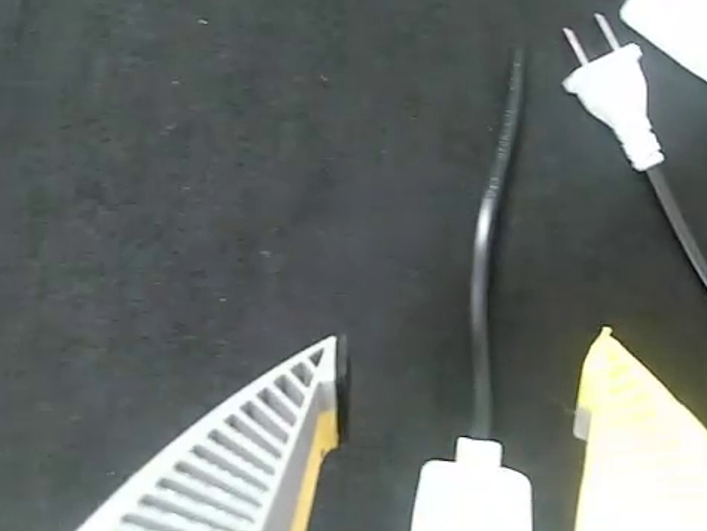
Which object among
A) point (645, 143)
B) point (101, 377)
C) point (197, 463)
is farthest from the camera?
point (645, 143)

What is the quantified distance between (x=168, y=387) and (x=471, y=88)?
0.14m

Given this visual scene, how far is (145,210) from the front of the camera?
0.676 feet

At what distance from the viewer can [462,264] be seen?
0.715 ft

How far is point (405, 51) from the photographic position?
23.4 centimetres

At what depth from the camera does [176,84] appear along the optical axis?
22.1 centimetres

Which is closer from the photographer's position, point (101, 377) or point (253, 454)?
point (253, 454)

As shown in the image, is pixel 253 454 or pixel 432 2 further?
pixel 432 2

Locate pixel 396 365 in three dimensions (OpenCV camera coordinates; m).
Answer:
(0.013, 0.031, 0.207)

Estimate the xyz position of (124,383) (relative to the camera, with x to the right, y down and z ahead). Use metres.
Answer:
(-0.065, 0.033, 0.196)

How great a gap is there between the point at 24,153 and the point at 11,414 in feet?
0.25

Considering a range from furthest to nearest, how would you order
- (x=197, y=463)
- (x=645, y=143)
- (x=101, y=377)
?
(x=645, y=143) > (x=101, y=377) > (x=197, y=463)

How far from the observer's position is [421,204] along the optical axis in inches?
8.68

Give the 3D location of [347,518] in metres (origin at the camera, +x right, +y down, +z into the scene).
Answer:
(-0.002, 0.073, 0.197)

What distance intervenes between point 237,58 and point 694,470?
188mm

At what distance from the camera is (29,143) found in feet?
0.68

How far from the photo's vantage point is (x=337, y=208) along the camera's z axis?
0.705 feet

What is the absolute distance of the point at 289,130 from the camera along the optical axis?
22.1 cm

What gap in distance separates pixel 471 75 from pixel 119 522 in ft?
0.63

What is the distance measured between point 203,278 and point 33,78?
0.274 ft

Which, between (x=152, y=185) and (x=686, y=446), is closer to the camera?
(x=686, y=446)

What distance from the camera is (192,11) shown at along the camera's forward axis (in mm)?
229

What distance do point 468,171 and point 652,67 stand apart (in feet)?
0.27
